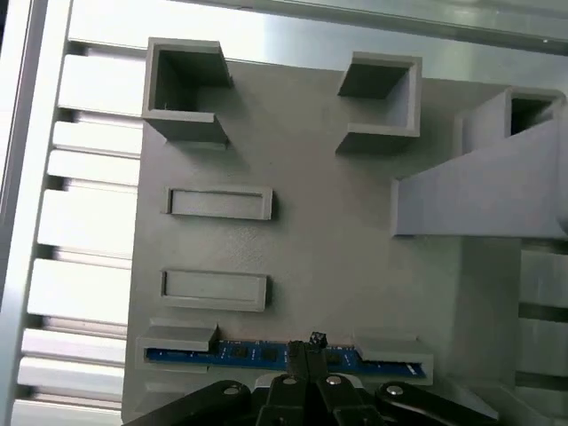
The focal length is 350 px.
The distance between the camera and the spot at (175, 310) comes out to nineteen centimetres.
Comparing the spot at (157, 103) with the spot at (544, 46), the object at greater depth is the spot at (544, 46).
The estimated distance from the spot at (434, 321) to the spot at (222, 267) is twelve centimetres.
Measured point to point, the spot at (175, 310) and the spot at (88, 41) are sixteen centimetres apart.
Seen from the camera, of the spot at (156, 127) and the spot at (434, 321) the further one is the spot at (434, 321).
